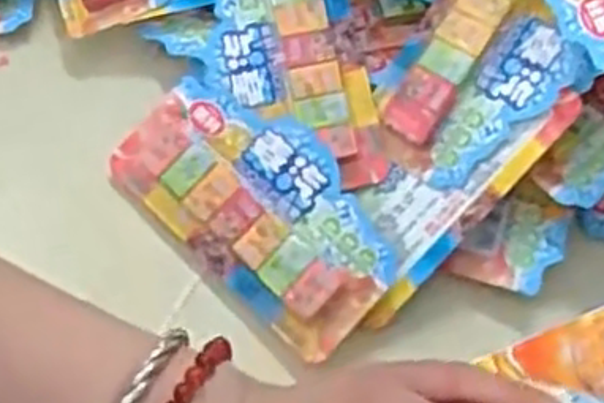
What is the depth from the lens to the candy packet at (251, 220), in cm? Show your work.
Opposite edges: (153, 107), (369, 313)
Actual size across the line of sight: about 14.5 cm
Size in pixels = sqrt((369 - 153)^2 + (313 - 107)^2) = 298 px
Focal length: about 940 px
Depth = focal length * actual size / size in pixels = 940 * 14.5 / 298 = 45.7 cm
